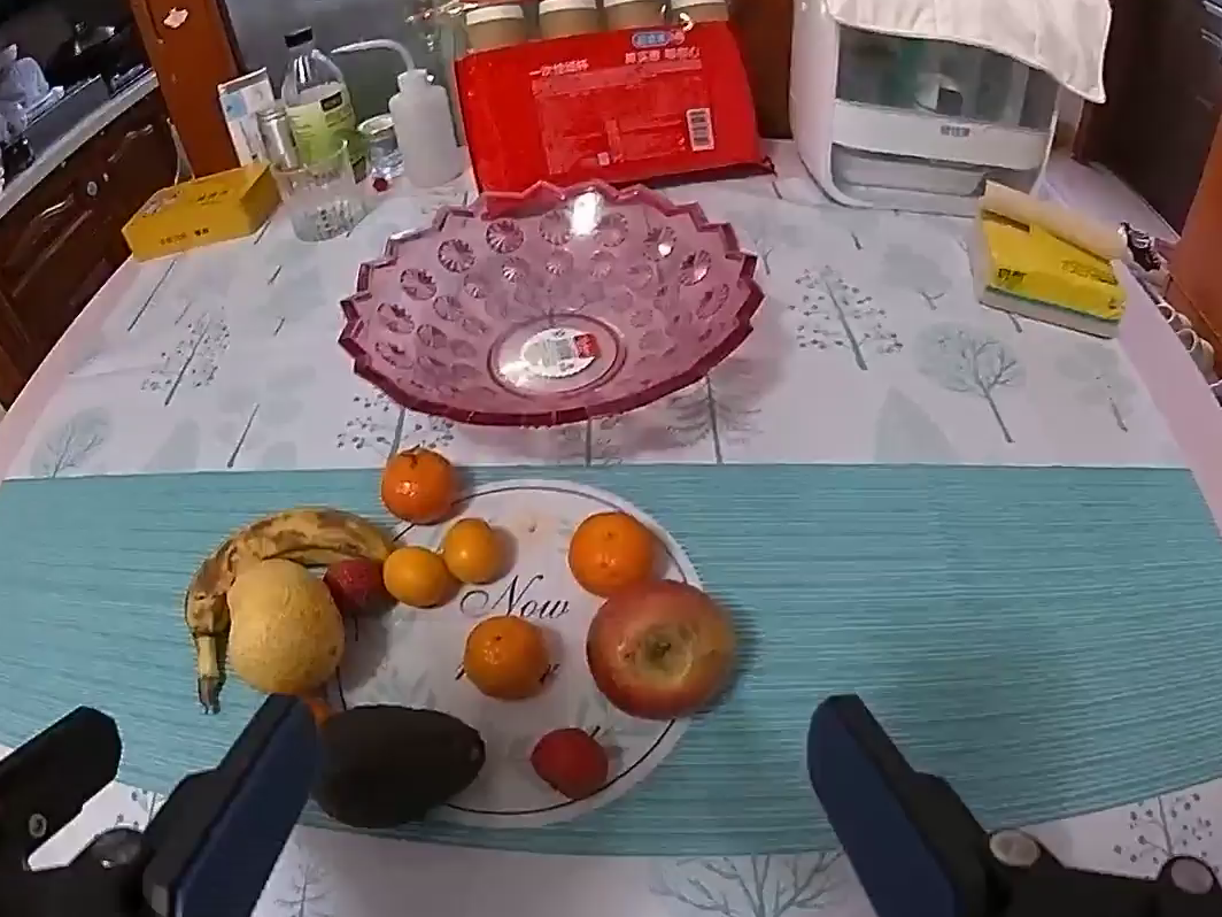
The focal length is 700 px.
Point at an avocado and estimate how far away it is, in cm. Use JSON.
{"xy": [391, 762], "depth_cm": 28.0}
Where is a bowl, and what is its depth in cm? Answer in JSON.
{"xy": [550, 306], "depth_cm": 53.0}
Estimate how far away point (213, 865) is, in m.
0.076
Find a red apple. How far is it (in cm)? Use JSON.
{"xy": [659, 642], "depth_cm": 29.8}
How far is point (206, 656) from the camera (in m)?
0.360
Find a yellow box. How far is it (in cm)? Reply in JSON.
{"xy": [218, 207], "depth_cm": 66.5}
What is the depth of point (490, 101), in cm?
56.1
